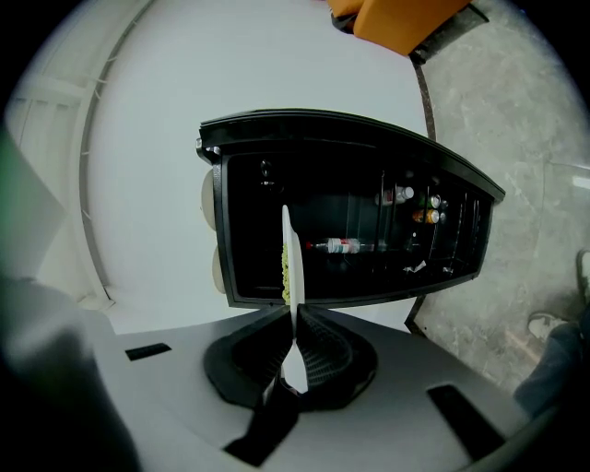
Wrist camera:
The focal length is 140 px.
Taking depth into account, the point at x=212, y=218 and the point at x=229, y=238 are 0.06m apart.
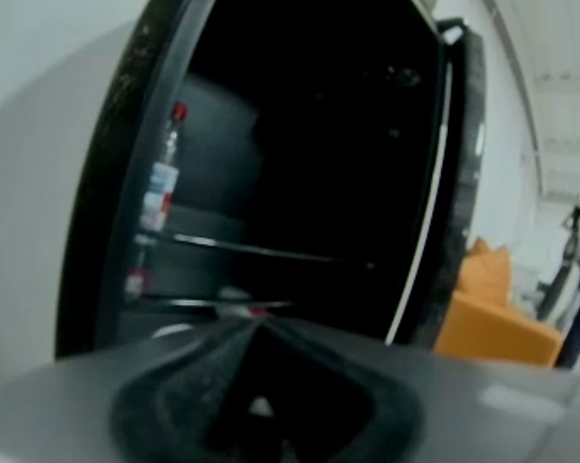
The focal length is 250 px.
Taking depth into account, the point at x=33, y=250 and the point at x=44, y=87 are 0.29m apart.
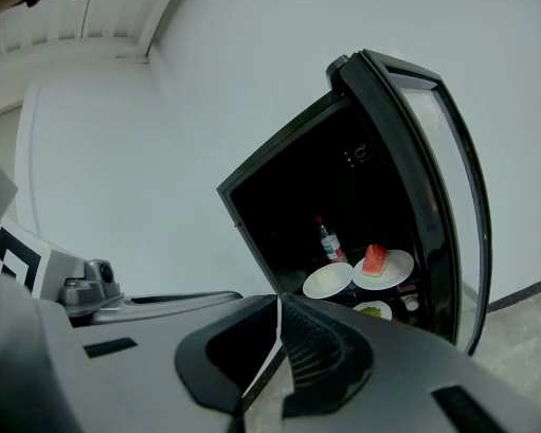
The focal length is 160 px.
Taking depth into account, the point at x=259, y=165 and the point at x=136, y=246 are 0.74m apart.
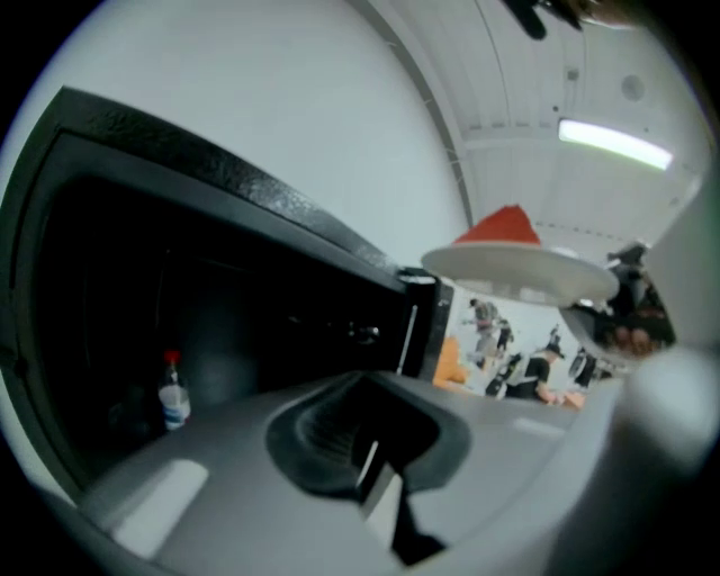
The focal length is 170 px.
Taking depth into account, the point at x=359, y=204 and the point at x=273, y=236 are 0.61m apart.
